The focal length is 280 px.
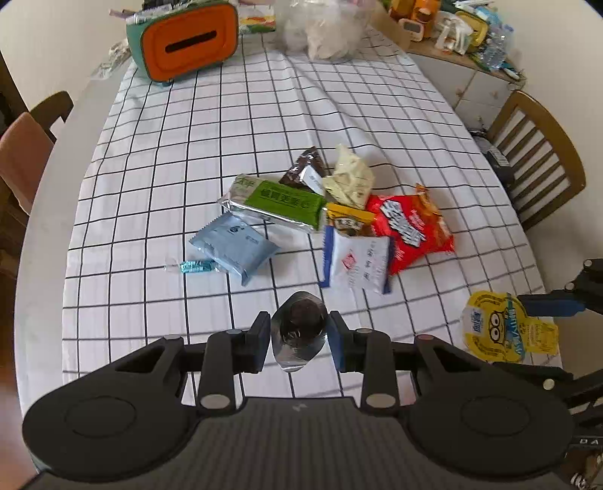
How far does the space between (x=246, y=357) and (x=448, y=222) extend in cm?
34.7

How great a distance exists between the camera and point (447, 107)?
480 millimetres

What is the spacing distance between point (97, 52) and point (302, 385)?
103.4 centimetres

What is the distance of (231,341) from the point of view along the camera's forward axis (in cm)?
10.1

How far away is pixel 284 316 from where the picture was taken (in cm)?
14.1

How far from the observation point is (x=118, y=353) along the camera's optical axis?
0.773 feet

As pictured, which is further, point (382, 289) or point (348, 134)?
point (348, 134)

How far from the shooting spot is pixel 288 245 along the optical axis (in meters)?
0.309

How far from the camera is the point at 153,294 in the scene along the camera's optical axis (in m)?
0.268

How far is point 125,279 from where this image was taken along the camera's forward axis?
0.885ft

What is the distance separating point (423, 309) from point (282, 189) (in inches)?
8.34

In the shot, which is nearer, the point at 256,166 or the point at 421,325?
the point at 421,325

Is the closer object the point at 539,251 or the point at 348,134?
the point at 348,134

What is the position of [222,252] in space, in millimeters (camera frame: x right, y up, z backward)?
(-76, -1, -276)

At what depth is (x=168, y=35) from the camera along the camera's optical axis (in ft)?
1.069

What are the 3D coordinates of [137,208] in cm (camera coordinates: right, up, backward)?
(-19.9, 5.4, -30.8)

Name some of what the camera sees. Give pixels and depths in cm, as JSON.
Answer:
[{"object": "silver-wrapped dark sweet", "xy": [299, 328], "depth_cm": 14.0}, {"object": "checked tablecloth", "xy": [169, 158], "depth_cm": 34.4}, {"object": "plastic bag", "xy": [323, 29], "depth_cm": 42.0}, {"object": "orange tissue box", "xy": [187, 41], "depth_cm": 35.9}]

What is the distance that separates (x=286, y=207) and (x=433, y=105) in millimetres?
419
